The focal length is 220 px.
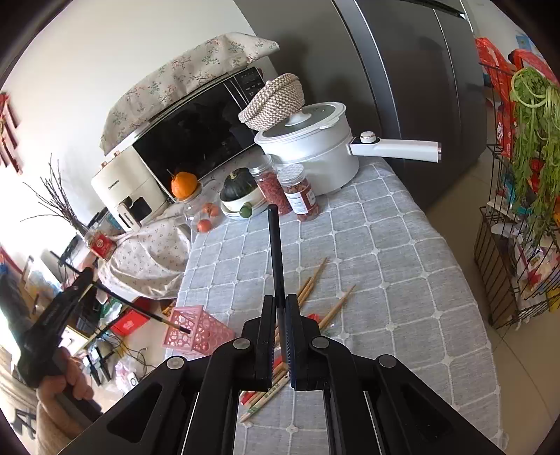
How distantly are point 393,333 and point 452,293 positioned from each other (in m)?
0.11

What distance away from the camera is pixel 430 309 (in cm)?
24.2

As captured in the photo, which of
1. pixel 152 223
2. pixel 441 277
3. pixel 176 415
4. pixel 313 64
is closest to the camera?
pixel 176 415

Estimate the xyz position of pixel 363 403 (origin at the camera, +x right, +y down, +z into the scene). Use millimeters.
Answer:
(25, 48, 50)

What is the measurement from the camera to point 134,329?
95.9cm

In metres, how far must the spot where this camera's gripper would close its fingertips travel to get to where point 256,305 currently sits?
0.27

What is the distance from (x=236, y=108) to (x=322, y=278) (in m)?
0.55

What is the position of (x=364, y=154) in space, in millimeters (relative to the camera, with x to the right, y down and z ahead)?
(180, -199, 414)

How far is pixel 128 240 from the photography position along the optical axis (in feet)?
2.19

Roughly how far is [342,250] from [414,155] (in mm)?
240

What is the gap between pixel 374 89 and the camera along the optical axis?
400 millimetres

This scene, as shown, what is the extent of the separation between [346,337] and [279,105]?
450mm

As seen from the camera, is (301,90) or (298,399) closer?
(298,399)

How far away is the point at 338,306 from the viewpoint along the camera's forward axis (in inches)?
12.30

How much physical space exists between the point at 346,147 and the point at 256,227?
0.29m

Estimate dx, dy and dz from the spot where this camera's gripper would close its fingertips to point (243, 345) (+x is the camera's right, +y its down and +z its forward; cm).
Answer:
(-1.6, 0.3, -5.0)

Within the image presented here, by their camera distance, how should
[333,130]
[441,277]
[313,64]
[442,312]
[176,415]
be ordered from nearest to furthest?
[176,415] < [442,312] < [441,277] < [333,130] < [313,64]

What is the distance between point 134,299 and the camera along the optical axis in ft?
2.51

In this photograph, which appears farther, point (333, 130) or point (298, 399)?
point (333, 130)

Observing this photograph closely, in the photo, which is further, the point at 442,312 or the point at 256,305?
the point at 256,305

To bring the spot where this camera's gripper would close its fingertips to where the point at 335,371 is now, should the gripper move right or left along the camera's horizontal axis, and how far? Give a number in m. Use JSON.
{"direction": "right", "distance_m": 0.018}

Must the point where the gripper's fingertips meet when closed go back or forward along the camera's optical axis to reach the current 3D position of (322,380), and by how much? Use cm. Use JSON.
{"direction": "back", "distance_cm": 6.1}

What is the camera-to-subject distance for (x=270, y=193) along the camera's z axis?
18.91 inches

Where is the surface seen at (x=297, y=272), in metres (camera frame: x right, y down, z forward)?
(0.030, 0.049, 0.396)

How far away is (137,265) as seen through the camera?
2.250ft

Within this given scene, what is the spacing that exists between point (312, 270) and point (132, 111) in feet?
2.05

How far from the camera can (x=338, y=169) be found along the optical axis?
44.9cm
